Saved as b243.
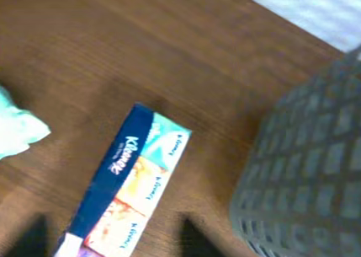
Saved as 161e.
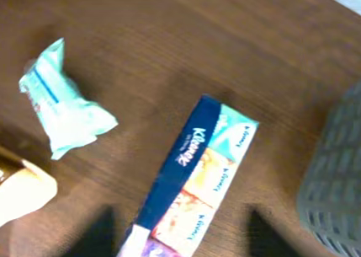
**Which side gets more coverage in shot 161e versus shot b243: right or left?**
left

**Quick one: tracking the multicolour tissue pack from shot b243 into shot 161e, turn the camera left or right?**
right

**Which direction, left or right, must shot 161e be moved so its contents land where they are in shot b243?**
left

